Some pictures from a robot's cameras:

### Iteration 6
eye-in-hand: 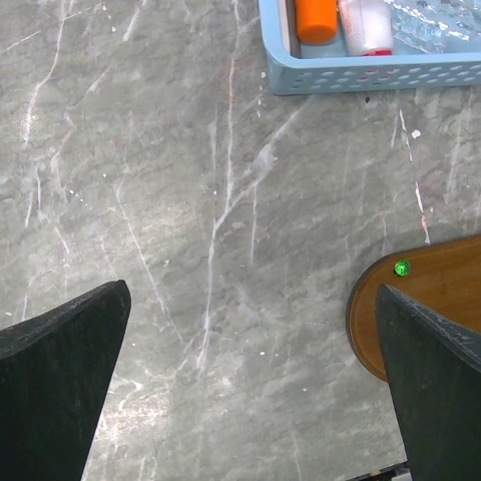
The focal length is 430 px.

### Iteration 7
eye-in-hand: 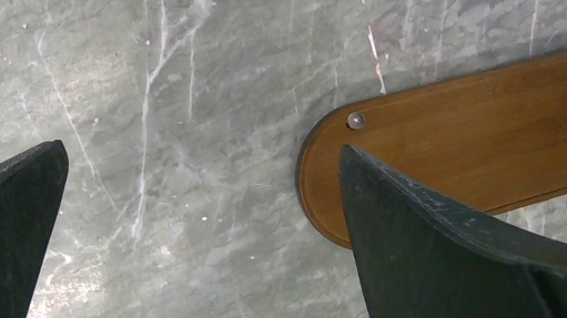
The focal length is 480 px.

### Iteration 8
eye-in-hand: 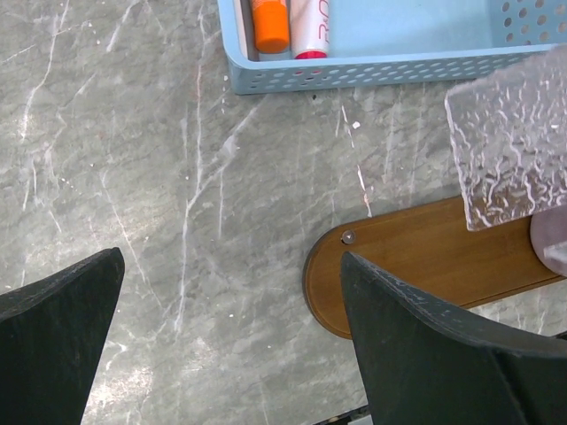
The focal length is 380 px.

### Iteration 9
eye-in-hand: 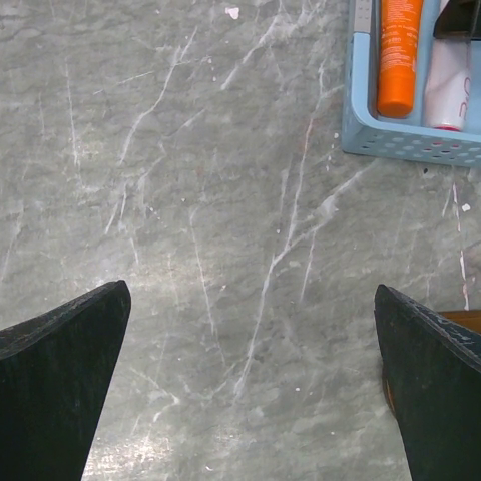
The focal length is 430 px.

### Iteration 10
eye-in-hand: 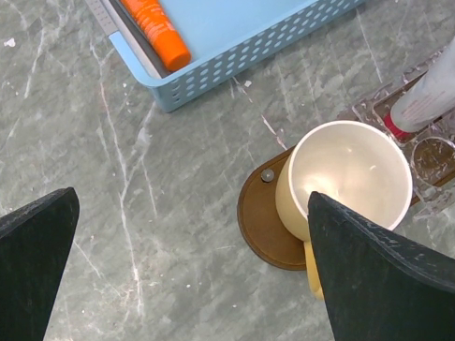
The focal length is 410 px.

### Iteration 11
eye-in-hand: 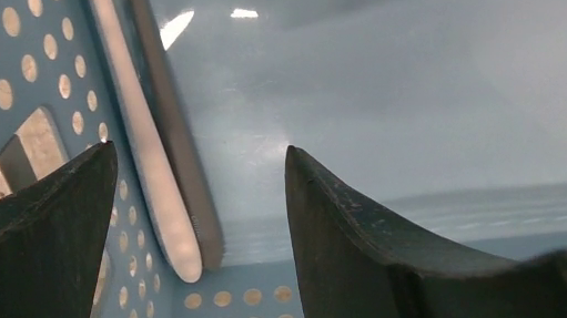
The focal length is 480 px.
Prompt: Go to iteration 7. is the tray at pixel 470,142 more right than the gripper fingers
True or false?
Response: True

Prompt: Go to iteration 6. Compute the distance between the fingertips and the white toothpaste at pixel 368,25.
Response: 9.4in

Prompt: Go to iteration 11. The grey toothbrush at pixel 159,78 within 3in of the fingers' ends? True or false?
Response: True

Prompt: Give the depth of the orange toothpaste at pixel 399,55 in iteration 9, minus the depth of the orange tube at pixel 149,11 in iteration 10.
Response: -2.6in

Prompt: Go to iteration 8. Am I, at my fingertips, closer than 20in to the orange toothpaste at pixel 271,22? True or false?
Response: True

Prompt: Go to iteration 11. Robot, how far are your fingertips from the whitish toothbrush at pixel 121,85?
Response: 2.0in

